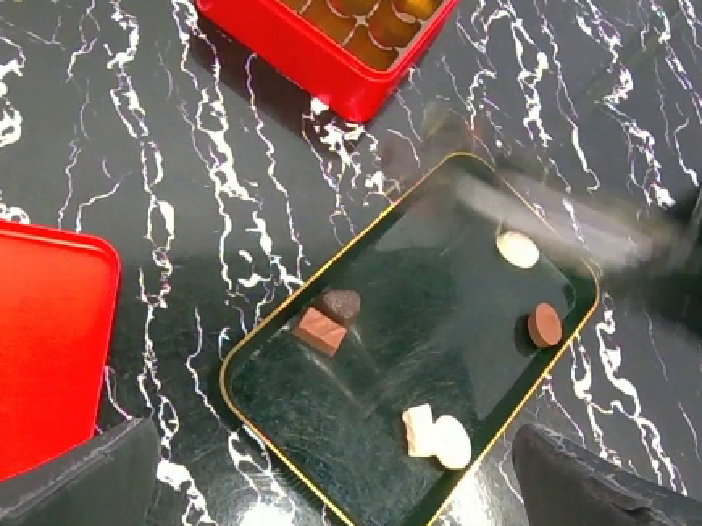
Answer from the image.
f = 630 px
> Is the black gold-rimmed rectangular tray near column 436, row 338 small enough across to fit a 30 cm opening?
Yes
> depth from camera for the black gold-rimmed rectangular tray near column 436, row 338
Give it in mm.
Looks like 502 mm.
